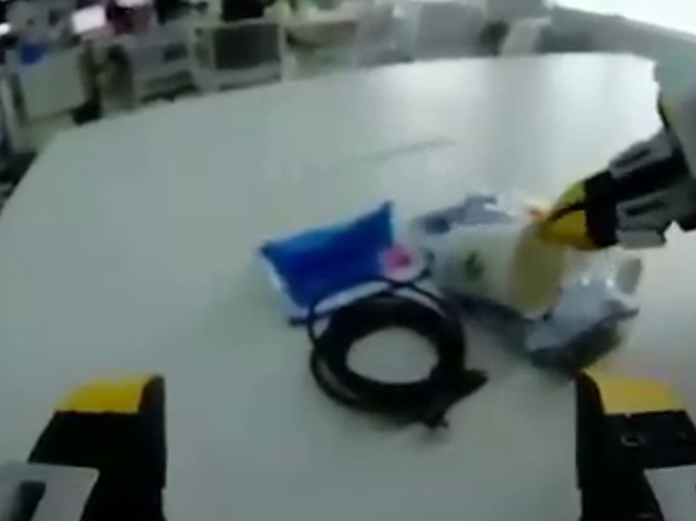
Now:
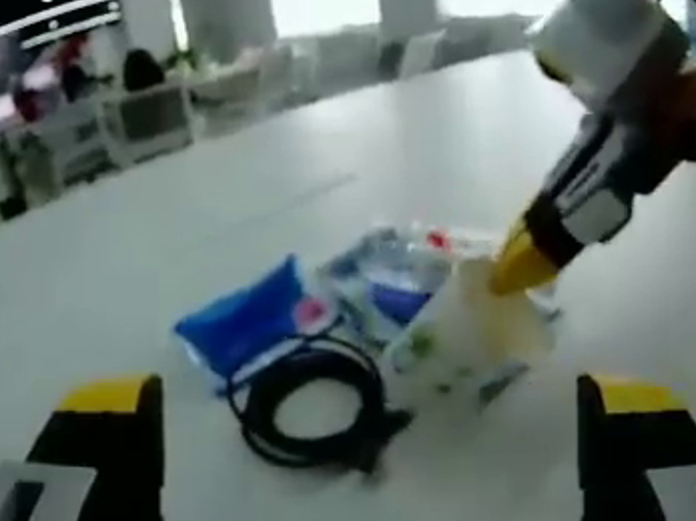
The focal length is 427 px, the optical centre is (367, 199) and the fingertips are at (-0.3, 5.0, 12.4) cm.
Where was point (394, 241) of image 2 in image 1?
[493, 207]
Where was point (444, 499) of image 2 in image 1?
[503, 467]
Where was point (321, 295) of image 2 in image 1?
[411, 246]
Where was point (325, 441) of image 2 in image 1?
[396, 389]
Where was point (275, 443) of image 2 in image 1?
[345, 382]
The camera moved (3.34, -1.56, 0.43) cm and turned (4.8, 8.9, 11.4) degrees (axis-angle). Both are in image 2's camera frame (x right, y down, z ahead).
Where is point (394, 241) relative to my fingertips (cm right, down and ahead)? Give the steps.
Same point in image 1: (493, 207)
Lens distortion: too large to triangulate
Depth by eye ≈ 38.9 cm
Right of the camera = (x - centre x) * depth / focal length = (394 - 367) * 38.9 / 427 = 2.5 cm
Down from the camera = (y - centre y) * depth / focal length = (241 - 199) * 38.9 / 427 = 3.8 cm
From the fingertips = (right, down, depth) - fingertips = (2.5, 3.8, 38.9) - (-0.3, 5.0, 12.4) = (2.8, -1.2, 26.5) cm
If I closed now, would that point be between the fingertips? no
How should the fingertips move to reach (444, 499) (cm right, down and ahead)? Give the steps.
Same point in image 1: (503, 467)
Lens distortion: too large to triangulate
Depth by eye ≈ 19.7 cm
Right of the camera ≈ 4.4 cm
Down from the camera ≈ 17.2 cm
From the fingertips = (right, down, depth) - fingertips = (4.4, 17.2, 19.7) - (-0.3, 5.0, 12.4) = (4.7, 12.2, 7.3) cm
If I closed now, would that point be between the fingertips? no
